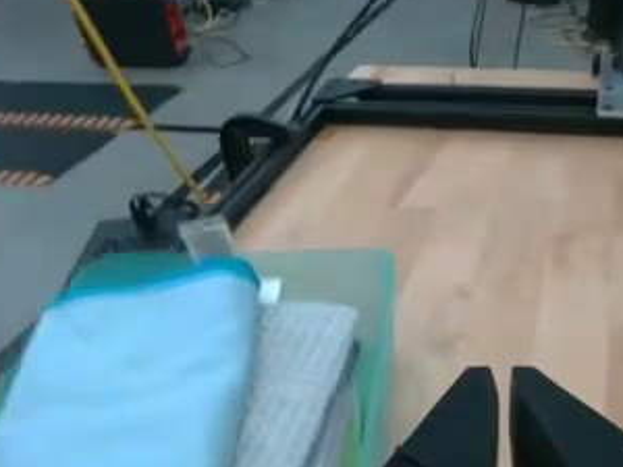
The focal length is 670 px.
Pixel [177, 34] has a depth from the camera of 360.1 centimeters.
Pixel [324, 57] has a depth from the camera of 337.3 centimeters.
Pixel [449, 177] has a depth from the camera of 59.4 centimeters.
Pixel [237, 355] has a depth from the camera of 29.9 centimeters.
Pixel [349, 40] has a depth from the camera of 339.0 centimeters.
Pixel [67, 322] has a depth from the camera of 33.2 centimeters.
